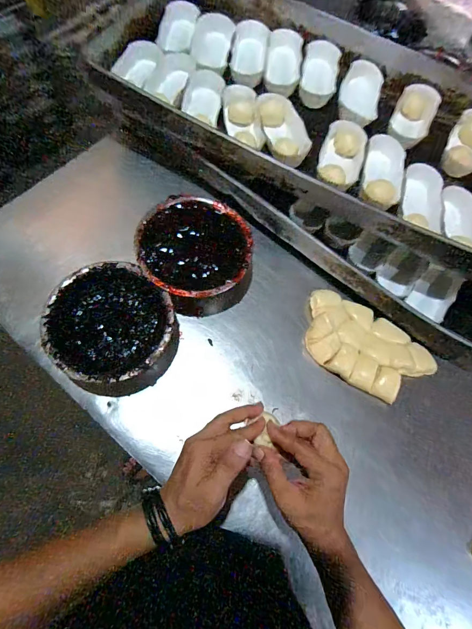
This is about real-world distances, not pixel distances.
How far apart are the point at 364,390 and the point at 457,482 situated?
0.613 feet

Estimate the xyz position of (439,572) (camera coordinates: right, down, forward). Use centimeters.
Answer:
(27.8, 35.4, 43.9)

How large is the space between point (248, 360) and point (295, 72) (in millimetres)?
570

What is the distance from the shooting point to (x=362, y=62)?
68.5cm

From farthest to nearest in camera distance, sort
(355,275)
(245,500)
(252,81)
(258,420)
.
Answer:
(252,81) > (355,275) > (245,500) > (258,420)

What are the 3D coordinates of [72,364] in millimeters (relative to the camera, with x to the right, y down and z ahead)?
(-227, 72, 439)

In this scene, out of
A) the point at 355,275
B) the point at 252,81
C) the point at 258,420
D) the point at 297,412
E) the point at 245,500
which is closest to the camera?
the point at 258,420

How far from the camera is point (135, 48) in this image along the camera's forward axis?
622 mm

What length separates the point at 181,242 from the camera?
528 mm

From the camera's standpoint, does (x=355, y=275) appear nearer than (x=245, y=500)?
No

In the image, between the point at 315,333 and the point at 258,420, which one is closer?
the point at 258,420

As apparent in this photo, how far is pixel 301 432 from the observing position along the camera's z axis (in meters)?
0.353

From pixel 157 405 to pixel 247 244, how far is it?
0.954 feet

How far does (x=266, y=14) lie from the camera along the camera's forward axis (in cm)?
70.2

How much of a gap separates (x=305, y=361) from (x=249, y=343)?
9.8 cm

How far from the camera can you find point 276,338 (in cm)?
55.0

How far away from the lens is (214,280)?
1.670 ft

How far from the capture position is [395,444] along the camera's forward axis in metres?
0.521

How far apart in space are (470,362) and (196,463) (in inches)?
19.35

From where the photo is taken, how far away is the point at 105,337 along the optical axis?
477 millimetres

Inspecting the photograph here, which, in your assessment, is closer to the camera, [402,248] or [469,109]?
[402,248]

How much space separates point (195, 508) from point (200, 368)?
0.248m

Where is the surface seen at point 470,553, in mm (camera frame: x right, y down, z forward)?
(322, 332, 448)
